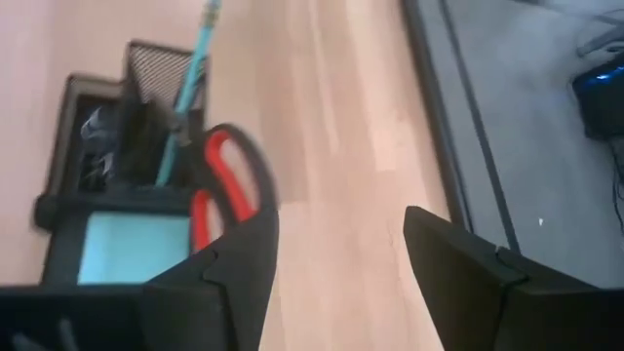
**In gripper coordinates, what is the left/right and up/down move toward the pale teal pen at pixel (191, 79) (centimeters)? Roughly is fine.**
left 10 cm and up 4 cm

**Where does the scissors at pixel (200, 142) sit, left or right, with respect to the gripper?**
left

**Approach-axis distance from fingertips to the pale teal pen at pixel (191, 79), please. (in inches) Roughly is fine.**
5 in

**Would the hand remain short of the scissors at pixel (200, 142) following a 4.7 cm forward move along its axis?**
yes

